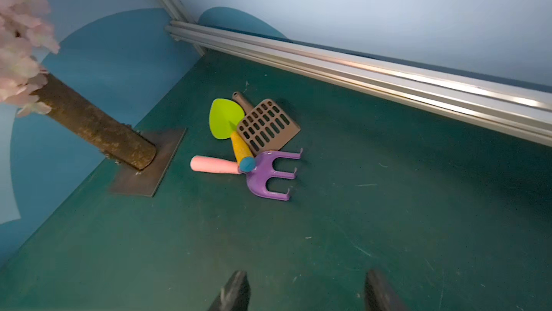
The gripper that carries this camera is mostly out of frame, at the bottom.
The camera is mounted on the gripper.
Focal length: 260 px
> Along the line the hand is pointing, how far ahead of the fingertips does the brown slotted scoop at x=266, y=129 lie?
around 343 mm
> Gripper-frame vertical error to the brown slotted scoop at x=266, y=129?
down by 93 mm
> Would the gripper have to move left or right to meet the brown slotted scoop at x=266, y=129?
left
